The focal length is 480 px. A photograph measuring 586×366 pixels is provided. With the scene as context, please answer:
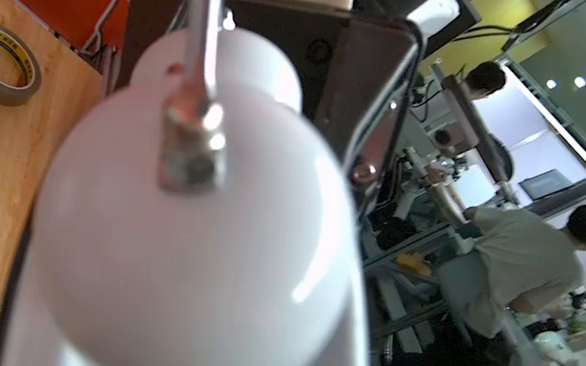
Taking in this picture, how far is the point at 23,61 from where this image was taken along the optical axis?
0.499 meters

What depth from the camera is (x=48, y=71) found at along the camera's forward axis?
1.806 ft

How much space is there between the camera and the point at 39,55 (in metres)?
0.545

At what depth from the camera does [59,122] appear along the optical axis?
0.523 meters

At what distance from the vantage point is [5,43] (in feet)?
1.592

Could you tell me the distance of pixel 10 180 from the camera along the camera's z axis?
0.417m
